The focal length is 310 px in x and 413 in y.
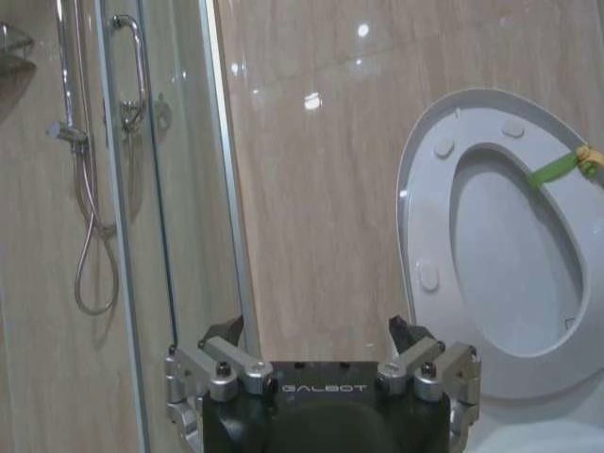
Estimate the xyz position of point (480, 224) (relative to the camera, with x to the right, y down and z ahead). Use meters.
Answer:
(0.359, -0.009, 0.610)

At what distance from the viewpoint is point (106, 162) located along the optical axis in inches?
39.88

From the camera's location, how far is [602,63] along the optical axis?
0.838m

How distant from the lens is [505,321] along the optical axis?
0.570 meters

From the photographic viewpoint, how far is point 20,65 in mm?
1094

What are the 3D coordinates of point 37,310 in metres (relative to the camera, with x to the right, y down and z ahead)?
(-0.897, 0.207, 1.043)

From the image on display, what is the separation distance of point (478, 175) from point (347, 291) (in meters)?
0.400

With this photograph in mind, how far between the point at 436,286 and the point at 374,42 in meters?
0.629

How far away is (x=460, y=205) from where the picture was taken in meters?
0.618

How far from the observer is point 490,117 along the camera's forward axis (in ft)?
2.046

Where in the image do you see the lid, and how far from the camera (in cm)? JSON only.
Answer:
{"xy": [513, 235], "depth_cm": 59.4}

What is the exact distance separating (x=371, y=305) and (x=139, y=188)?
0.616 meters

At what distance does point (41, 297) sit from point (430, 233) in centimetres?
123.2

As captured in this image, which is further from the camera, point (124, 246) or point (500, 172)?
point (500, 172)

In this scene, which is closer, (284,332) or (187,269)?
(187,269)

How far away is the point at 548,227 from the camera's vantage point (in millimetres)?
572

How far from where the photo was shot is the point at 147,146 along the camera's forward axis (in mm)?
564
